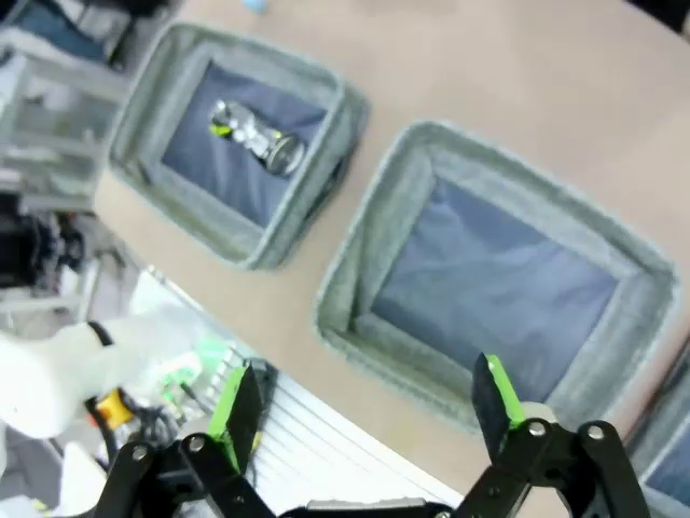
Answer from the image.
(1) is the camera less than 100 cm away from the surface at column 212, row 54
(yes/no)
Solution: yes
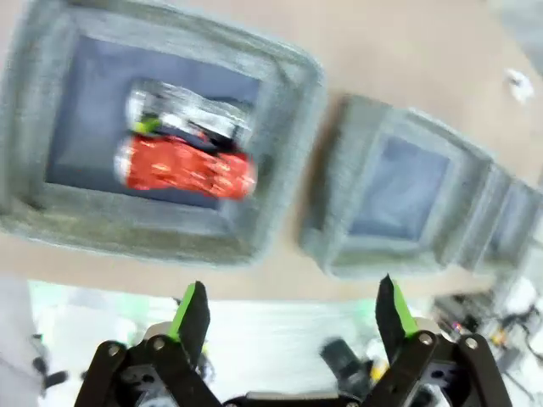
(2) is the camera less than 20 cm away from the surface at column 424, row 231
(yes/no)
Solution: no
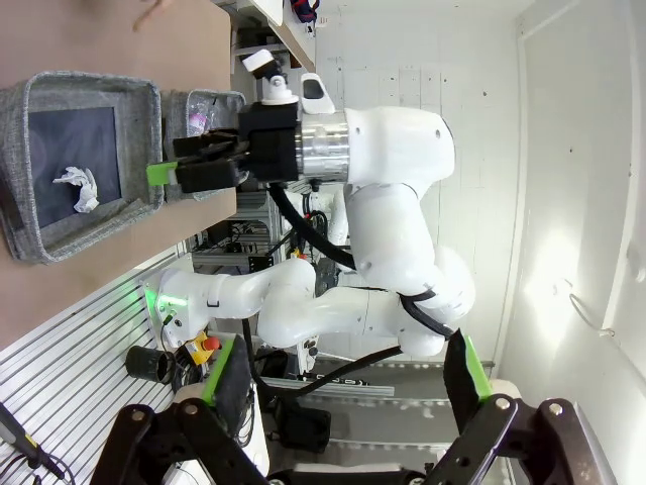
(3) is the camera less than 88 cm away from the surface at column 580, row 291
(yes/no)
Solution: no
